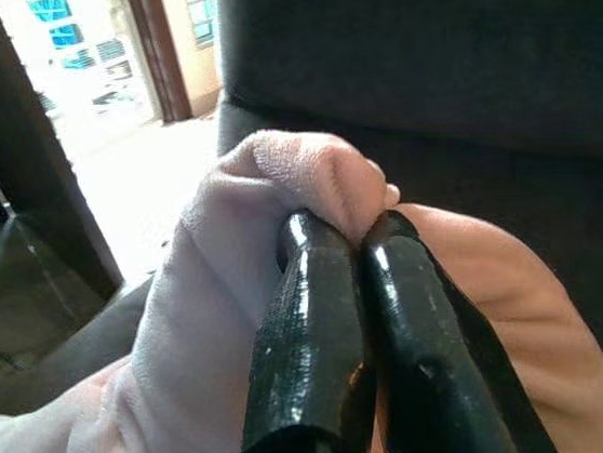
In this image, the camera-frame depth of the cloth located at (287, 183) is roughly 89 millimeters.
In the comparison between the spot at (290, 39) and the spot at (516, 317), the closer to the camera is the spot at (516, 317).
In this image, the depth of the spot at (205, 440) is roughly 98 millimeters.
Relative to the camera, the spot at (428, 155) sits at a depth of 382 millimeters.
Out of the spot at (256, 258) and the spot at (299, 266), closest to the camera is the spot at (299, 266).
